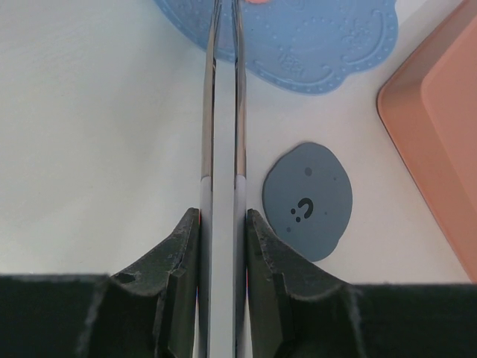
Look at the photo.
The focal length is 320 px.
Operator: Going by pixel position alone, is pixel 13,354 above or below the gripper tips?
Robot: below
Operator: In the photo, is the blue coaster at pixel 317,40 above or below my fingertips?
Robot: above
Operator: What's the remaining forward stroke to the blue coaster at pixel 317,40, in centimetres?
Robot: 17 centimetres
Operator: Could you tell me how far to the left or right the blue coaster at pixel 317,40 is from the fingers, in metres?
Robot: 0.07 metres right
